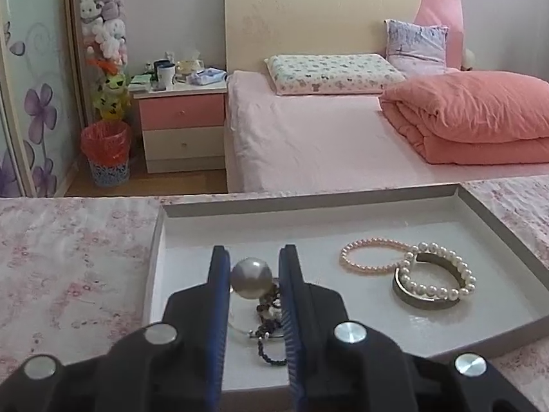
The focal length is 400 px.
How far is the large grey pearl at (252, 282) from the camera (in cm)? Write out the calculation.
Physical size ≈ 1.3 cm
Endpoints: (244, 258), (258, 298)
Size in the image = √((258 − 244)² + (298 − 258)²) = 42 px
Depth = focal length × physical size / size in the image = 400 × 1.3 / 42 = 12.4 cm
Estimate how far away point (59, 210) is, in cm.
42.5
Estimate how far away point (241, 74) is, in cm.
212.4
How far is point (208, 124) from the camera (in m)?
2.001
